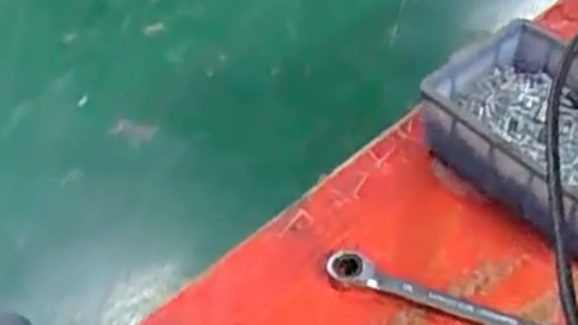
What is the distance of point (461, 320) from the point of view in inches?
16.71

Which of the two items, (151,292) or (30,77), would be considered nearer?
(151,292)

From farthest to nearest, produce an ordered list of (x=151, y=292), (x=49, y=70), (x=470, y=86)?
1. (x=49, y=70)
2. (x=151, y=292)
3. (x=470, y=86)

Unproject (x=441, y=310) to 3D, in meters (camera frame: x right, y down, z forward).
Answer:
(0.081, 0.079, 0.429)

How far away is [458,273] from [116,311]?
1073 millimetres

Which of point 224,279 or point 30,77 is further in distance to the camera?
point 30,77

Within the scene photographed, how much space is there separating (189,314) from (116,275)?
109.9 cm

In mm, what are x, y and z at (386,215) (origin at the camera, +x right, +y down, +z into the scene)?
(59, 32, 487)

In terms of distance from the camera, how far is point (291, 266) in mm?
462

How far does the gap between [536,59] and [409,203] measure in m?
0.12

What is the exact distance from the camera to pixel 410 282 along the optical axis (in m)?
0.44

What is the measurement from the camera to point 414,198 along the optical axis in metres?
0.49

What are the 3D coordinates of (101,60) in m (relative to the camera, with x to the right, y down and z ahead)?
(-0.427, -0.231, 1.886)

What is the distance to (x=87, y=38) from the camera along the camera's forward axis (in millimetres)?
1926

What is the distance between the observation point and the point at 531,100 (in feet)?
1.62

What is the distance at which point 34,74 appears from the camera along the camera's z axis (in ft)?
6.45

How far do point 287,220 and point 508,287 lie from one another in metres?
0.13

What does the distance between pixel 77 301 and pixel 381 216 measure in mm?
1120

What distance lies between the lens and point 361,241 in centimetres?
48.4

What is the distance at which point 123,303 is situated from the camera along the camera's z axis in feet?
4.70

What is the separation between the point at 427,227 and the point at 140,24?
1449 mm

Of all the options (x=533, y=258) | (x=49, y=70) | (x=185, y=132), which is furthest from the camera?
(x=49, y=70)

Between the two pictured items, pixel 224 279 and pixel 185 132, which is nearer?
pixel 224 279
